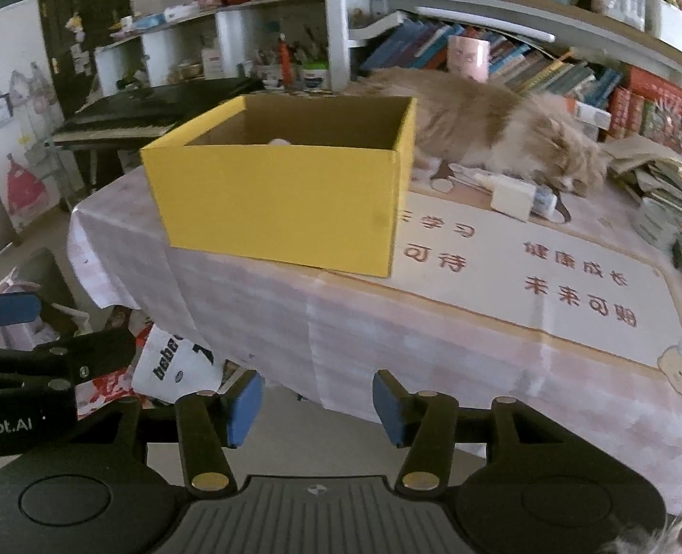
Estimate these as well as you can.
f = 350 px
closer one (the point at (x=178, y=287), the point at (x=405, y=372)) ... point at (x=405, y=372)
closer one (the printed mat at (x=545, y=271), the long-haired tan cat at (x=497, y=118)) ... printed mat
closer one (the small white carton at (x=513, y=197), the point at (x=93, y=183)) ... small white carton at (x=513, y=197)
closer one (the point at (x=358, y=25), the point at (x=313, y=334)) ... point at (x=313, y=334)
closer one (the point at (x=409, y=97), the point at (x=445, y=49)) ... point at (x=409, y=97)
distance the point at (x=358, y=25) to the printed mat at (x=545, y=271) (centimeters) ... 80
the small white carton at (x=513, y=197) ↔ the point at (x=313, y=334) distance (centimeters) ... 28
